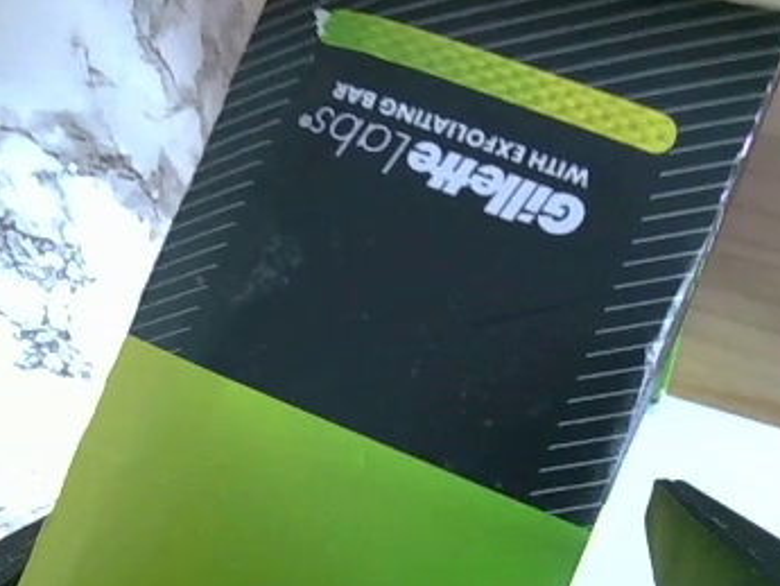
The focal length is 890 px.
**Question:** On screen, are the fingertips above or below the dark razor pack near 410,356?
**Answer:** below

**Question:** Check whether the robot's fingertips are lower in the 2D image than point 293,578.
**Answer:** no

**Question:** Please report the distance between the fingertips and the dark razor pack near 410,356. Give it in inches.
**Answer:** 2.4 inches

